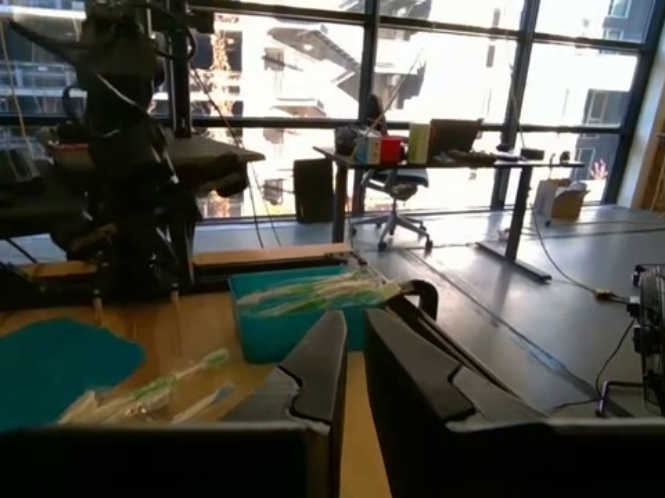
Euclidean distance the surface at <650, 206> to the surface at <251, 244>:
14 ft.
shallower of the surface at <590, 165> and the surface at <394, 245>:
The surface at <394, 245>.
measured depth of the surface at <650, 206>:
16 ft.
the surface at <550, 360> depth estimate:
7 ft.
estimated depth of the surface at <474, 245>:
12 ft.
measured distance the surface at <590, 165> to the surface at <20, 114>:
17 ft.
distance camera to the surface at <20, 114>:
10 ft.
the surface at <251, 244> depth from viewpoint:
11 ft.
